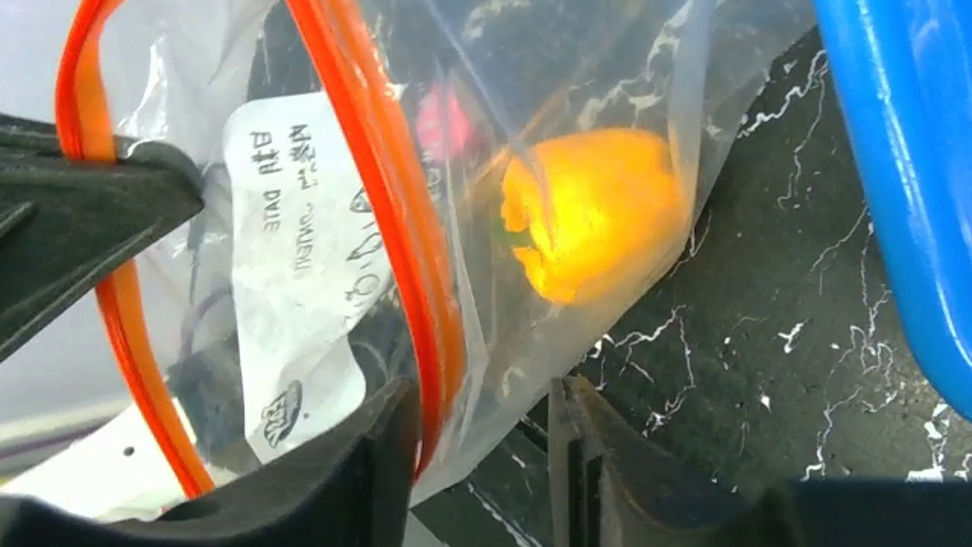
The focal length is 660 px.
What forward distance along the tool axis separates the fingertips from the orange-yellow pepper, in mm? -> About 135 mm.
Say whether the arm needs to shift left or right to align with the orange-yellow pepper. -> Right.
